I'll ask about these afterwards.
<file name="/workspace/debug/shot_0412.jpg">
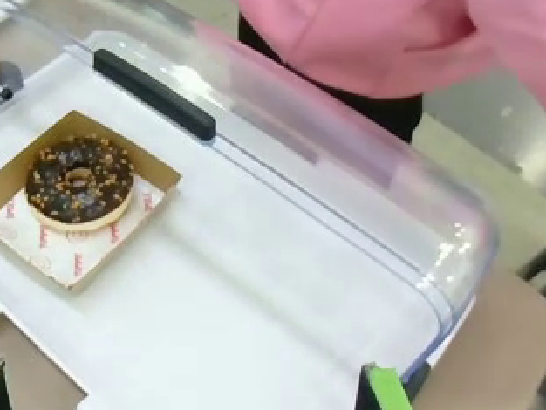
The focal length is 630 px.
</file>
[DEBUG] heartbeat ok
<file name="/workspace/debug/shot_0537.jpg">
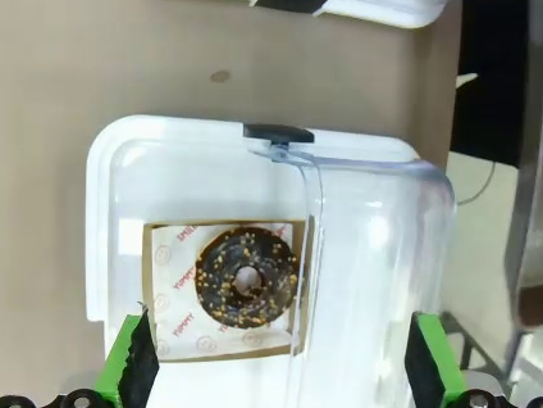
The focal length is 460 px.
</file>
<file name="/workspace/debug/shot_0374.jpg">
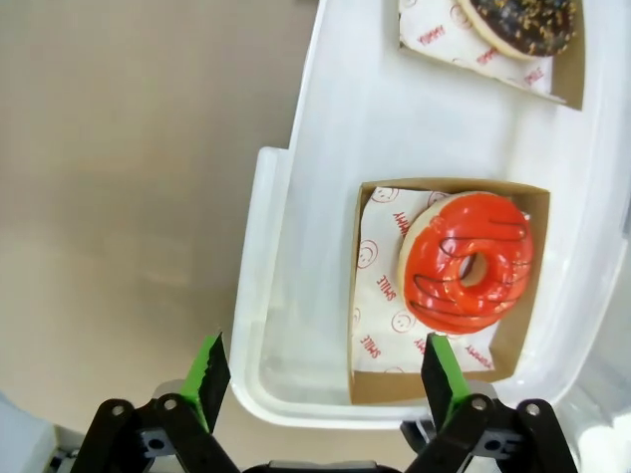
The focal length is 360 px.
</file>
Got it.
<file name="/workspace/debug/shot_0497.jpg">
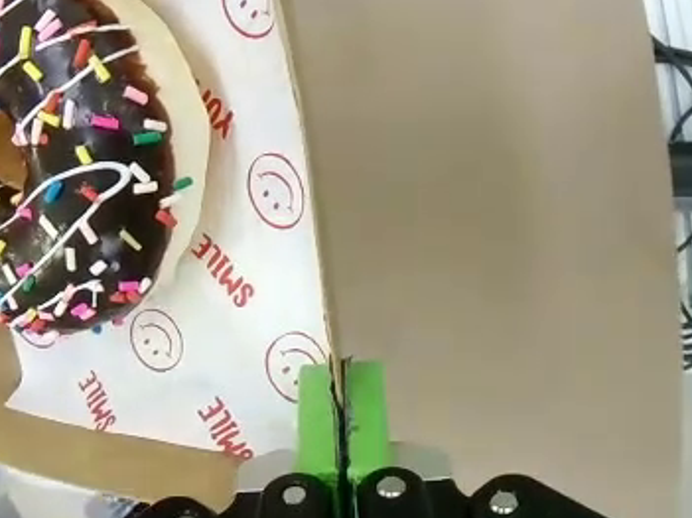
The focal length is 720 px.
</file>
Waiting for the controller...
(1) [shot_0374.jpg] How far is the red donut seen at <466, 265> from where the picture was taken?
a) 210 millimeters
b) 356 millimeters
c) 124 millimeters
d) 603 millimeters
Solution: a
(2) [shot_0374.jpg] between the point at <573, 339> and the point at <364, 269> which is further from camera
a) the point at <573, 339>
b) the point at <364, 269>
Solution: a
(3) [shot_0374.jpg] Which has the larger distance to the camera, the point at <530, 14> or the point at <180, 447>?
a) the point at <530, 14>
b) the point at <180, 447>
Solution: a
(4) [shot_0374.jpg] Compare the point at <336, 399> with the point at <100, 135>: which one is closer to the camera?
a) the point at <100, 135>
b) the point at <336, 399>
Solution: a
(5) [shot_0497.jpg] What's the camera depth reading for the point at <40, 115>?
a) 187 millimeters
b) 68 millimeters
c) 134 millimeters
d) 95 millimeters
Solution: c
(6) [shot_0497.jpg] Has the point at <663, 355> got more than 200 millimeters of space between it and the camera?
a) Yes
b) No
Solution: a
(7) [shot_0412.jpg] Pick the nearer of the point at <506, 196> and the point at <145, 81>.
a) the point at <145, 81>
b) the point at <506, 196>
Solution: a
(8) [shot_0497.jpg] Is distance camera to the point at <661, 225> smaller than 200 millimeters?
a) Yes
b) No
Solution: b
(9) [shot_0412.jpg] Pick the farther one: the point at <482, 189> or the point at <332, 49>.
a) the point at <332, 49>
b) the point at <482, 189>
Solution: b
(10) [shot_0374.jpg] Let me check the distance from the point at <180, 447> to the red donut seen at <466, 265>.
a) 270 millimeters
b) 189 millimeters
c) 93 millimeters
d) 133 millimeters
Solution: b
